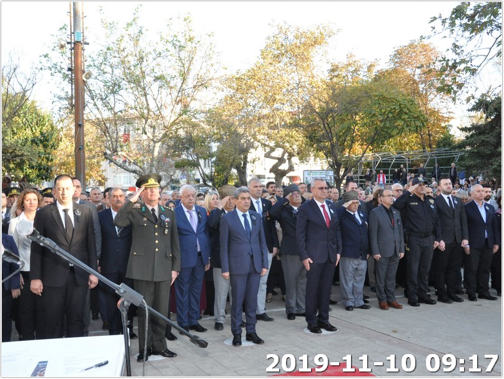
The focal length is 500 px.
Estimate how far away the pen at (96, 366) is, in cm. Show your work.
Edges: (81, 372), (108, 361)
Real span across the view ≈ 17.4 cm
Span in pixels = √((108 − 81)² + (372 − 361)²) = 29 px
Distance from the camera = focal length × real span / span in pixels = 500 × 17.4 / 29 = 300.0 cm
